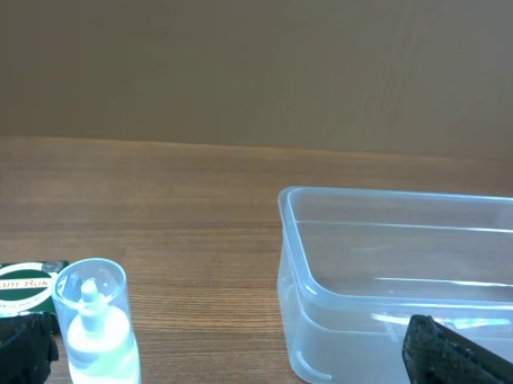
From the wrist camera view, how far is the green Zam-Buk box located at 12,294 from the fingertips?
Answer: It's 253mm.
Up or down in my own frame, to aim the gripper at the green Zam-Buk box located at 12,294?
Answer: Move down.
